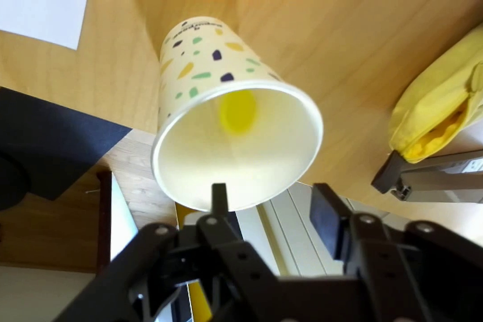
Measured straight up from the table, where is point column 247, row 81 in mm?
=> Relative to the table, the height of point column 247, row 81 is 104 mm.
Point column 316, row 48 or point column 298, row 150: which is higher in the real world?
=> Of point column 316, row 48 and point column 298, row 150, point column 298, row 150 is higher.
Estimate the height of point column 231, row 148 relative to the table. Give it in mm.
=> Relative to the table, the height of point column 231, row 148 is 72 mm.
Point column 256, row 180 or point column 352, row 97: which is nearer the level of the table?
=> The one that's lower is point column 352, row 97.
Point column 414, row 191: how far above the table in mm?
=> Relative to the table, the height of point column 414, row 191 is 42 mm.
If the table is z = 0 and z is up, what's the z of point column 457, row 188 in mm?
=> Measured up from the table, point column 457, row 188 is at 48 mm.
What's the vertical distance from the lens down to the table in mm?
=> The camera is 221 mm above the table.
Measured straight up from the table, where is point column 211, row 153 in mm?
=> Measured up from the table, point column 211, row 153 is at 76 mm.
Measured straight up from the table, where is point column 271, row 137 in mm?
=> Relative to the table, the height of point column 271, row 137 is 83 mm.
